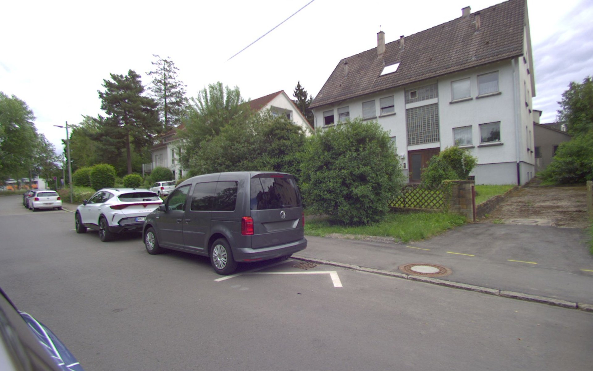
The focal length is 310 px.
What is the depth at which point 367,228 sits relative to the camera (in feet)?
27.6

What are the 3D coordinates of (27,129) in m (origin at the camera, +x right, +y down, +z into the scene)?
(-49.34, -10.02, 57.49)

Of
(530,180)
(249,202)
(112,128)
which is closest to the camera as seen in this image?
(249,202)

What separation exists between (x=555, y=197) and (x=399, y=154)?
7338mm

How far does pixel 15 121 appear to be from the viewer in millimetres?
56472

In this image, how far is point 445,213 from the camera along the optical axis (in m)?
9.46

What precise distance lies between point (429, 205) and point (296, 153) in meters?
5.42

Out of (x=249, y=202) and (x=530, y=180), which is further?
(x=530, y=180)

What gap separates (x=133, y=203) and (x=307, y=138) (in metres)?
7.71

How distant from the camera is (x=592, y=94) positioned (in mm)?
24940

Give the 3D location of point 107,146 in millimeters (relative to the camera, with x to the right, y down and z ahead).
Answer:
(-23835, -4831, 39919)

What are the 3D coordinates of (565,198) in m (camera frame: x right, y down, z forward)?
(10.23, 0.52, 11.55)

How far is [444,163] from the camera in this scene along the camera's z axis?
15.5 m

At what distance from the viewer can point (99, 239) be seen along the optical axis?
860 centimetres

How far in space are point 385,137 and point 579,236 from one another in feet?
17.4

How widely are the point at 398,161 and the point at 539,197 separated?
23.6 ft

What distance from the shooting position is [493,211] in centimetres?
1119

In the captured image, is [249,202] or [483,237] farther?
[483,237]

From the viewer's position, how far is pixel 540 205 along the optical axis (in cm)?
1115

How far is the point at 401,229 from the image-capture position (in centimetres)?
766

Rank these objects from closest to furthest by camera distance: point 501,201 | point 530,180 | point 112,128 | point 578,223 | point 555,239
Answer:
1. point 555,239
2. point 578,223
3. point 501,201
4. point 530,180
5. point 112,128

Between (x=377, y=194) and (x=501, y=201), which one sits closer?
(x=377, y=194)

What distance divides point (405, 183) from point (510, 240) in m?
3.76
